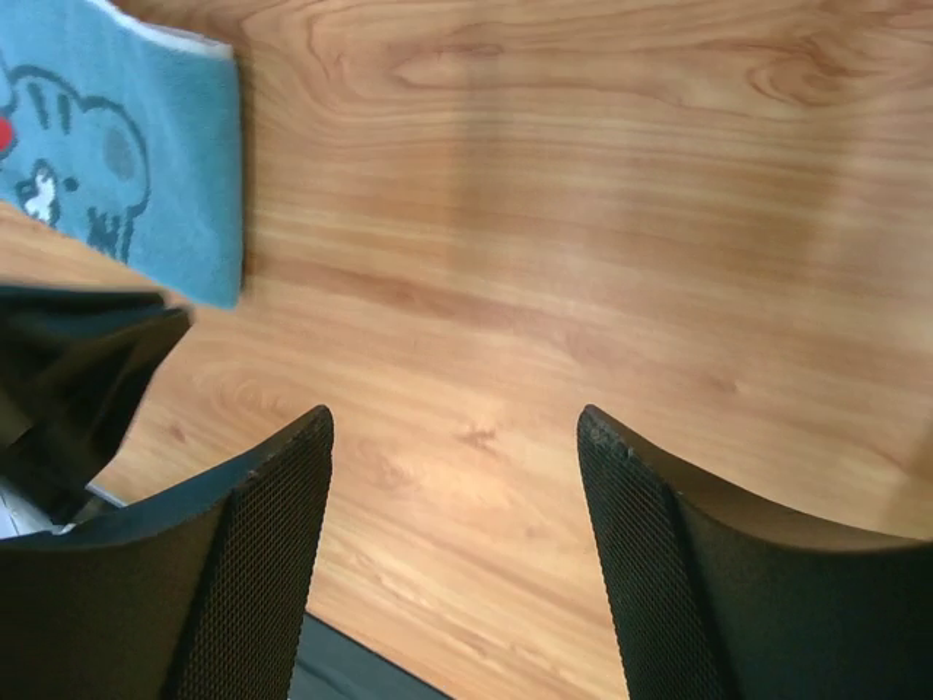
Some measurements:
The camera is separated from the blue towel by 29 cm.
